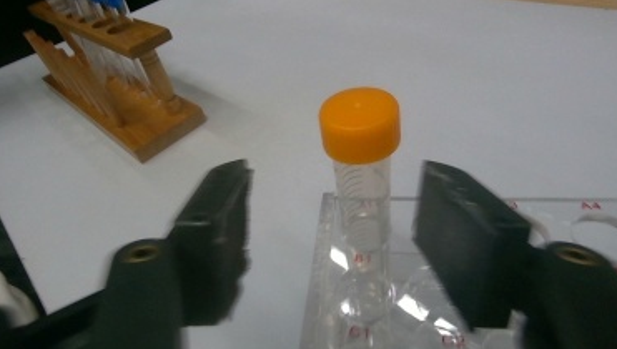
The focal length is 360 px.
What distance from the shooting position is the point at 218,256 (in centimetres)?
7.1

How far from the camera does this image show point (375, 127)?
87 millimetres

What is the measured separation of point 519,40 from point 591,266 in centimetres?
34.0

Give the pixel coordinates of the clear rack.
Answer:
[592,226]

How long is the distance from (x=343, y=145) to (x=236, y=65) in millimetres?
330

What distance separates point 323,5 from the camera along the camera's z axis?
47.1cm

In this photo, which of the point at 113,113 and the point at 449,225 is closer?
the point at 449,225

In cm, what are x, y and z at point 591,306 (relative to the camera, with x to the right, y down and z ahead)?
(4.1, 1.9, 5.4)

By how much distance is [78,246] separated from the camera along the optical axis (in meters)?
0.236

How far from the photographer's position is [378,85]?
0.319m

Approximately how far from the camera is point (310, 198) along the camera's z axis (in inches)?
9.31

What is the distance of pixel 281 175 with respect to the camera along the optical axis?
25.6 centimetres

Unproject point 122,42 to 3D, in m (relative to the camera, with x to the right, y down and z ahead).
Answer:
(-0.135, -0.096, 0.255)

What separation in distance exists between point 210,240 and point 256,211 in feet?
0.549

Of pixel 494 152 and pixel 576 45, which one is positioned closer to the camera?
pixel 494 152

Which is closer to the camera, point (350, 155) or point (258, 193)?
point (350, 155)

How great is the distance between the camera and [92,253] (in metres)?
0.230

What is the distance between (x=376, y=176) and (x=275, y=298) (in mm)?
120
